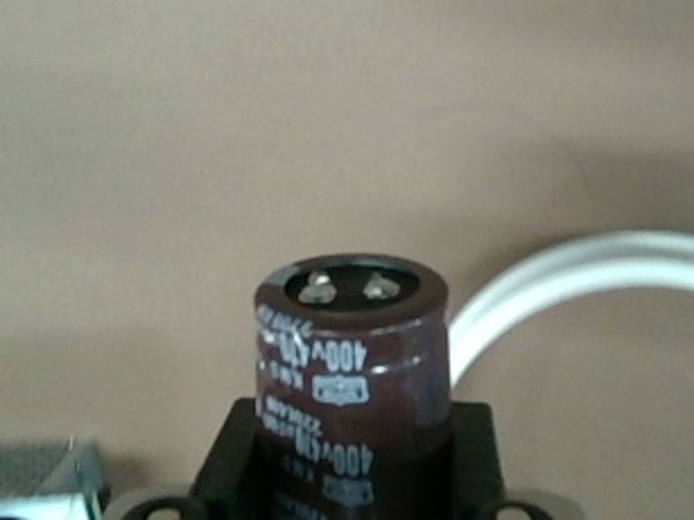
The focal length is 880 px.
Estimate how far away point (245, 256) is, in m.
0.317
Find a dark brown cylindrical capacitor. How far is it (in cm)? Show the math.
Pixel: (347, 423)
Opposite edges: (272, 465), (450, 465)
Size in pixels = 450 - 272 = 178 px
Actual size: about 2.8 cm
Distance = focal length * actual size / size in pixels = 880 * 2.8 / 178 = 13.8 cm
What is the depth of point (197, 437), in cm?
33.8
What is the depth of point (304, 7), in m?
0.292
